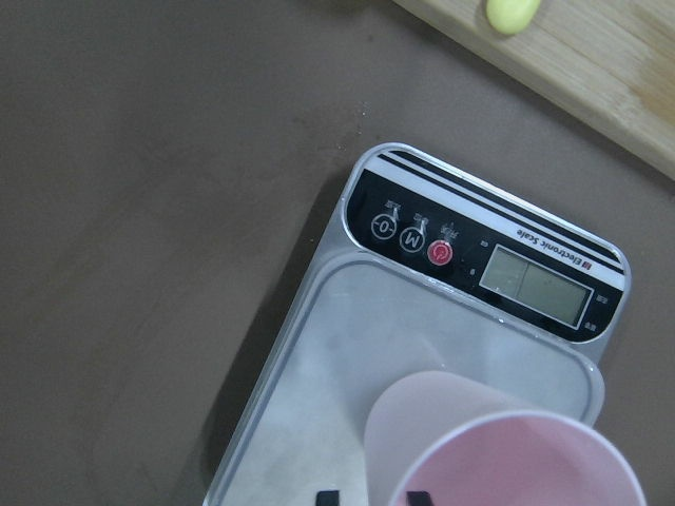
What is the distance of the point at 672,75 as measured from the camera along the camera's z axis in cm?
24.2

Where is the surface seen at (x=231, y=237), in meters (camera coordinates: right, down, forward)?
(-0.052, -0.009, 0.239)

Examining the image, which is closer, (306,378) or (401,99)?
(306,378)

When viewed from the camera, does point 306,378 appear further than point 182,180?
No

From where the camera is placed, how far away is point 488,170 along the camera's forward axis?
0.251 metres

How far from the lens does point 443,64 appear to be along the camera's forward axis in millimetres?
247

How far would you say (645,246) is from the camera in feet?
0.856

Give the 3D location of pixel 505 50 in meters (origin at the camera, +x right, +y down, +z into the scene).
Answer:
(0.080, -0.098, 0.234)

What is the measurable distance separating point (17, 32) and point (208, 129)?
9.6cm

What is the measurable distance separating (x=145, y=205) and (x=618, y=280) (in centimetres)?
23.2

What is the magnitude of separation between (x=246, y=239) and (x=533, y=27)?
0.563 ft

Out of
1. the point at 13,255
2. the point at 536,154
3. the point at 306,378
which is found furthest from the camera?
the point at 536,154

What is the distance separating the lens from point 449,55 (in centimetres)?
24.7

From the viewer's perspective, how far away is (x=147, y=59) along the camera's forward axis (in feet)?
0.758

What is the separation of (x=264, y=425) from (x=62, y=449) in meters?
0.107

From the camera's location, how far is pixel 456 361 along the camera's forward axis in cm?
21.6

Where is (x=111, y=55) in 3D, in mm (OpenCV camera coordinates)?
(-106, -94, 229)

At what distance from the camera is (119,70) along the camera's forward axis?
0.755 feet

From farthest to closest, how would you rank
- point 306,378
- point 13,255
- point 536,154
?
point 536,154 > point 13,255 > point 306,378

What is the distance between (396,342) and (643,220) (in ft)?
0.511

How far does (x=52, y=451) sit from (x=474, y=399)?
0.201 meters

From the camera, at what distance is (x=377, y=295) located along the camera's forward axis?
0.692 feet
